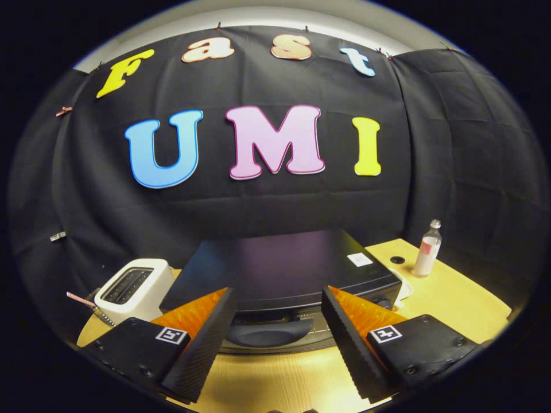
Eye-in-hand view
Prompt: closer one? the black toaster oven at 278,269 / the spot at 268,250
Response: the black toaster oven at 278,269

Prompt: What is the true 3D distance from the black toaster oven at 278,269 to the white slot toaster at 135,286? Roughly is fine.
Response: 257 mm

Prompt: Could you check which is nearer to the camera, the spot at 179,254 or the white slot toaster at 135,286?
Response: the white slot toaster at 135,286

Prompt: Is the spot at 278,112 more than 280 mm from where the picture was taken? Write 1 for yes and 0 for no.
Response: 1

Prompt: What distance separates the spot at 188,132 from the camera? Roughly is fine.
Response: 554 mm

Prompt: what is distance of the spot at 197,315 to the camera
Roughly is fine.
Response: 90 mm

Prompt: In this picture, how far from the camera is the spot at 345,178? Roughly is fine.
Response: 719 mm

